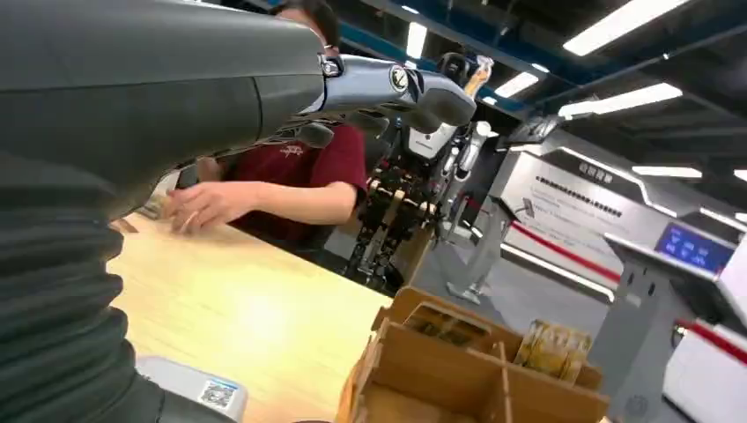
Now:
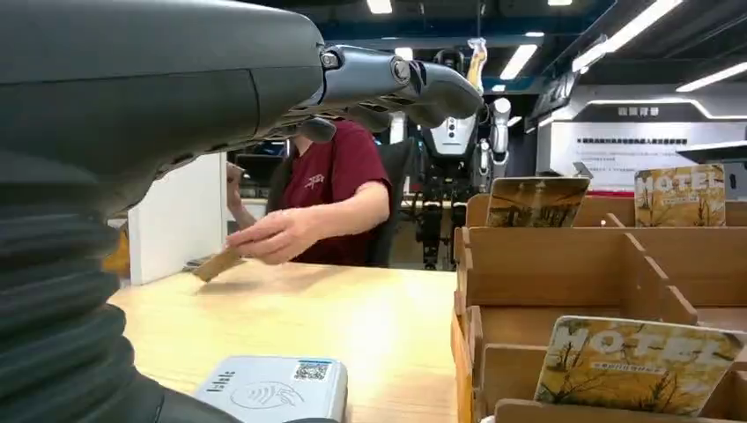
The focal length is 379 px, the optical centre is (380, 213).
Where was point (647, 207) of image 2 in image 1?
[530, 348]
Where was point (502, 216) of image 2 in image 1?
[419, 322]
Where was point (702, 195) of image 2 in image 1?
[571, 352]
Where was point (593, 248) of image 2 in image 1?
[474, 371]
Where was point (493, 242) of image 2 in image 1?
[403, 342]
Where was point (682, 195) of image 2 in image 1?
[557, 347]
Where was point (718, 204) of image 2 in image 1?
[578, 363]
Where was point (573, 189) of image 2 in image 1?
[479, 329]
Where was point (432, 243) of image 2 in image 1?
[371, 225]
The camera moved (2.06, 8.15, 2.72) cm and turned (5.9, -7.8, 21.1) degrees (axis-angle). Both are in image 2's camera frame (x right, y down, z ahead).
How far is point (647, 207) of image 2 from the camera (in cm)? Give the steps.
Match in image 1: (530, 348)
Lens distortion: small
Without the rotation = (530, 348) rotated by (-5.9, 7.8, -21.1) degrees = (652, 324)
Disparity in y = 324 - 207 = 117 px
Pixels from centre = 324 - 213 = 111 px
Depth = (focal length * move down - pixels from centre * move ahead) / disparity = (379 * 8.15 - 111 * 2.72) / 117 = (3088.85 - 301.92) / 117 = 2786.93 / 117 = 23.8 cm
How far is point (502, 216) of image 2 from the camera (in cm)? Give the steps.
Match in image 1: (419, 322)
Lens distortion: small
Without the rotation = (419, 322) rotated by (-5.9, 7.8, -21.1) degrees = (520, 336)
Disparity in y = 336 - 216 = 120 px
Pixels from centre = 336 - 213 = 123 px
Depth = (focal length * move down - pixels from centre * move ahead) / disparity = (379 * 8.15 - 123 * 2.72) / 120 = (3088.85 - 334.56) / 120 = 2754.29 / 120 = 23.0 cm
